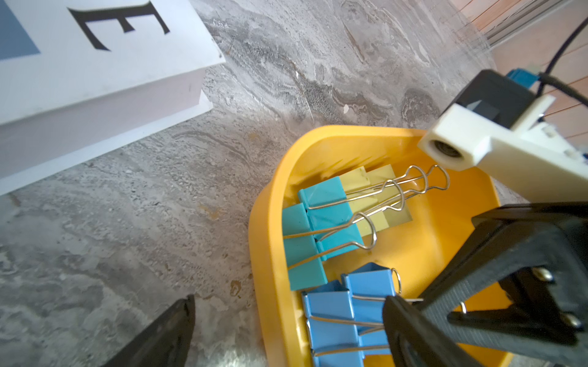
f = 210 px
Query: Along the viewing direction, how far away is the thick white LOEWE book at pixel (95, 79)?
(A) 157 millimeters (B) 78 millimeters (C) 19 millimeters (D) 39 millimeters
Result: B
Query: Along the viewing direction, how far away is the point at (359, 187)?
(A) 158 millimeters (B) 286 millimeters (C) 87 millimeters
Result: A
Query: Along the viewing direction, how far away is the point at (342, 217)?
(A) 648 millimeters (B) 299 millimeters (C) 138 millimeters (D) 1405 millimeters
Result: C
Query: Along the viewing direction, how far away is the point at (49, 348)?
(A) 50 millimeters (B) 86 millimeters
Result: B
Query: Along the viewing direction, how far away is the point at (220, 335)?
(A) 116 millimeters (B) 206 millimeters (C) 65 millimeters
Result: A
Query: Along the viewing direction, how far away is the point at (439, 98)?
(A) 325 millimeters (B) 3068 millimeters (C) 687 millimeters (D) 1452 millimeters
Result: A
